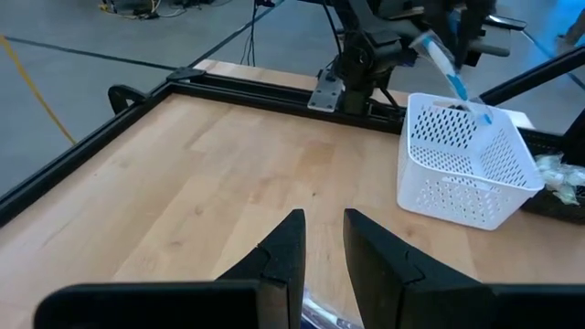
(1) The basket @ (x=443, y=185): how far in front of the fingers, along the direction the hand points? A rough figure will do.
Solution: 215 mm.
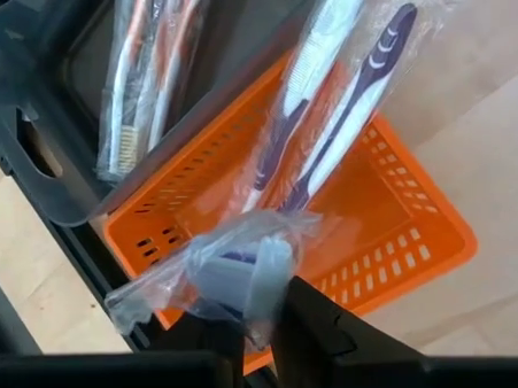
(2) The orange plastic slotted basket @ (x=399, y=235): how far in front of the fingers, along the direction the hand points? A rough figure will do.
Solution: 81 mm.
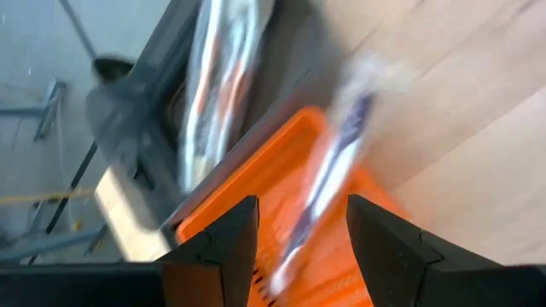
(3) The wrapped toothbrush @ (x=320, y=192): how far in front of the fingers, along the direction the hand points? A rough figure will do.
Solution: 43 mm.
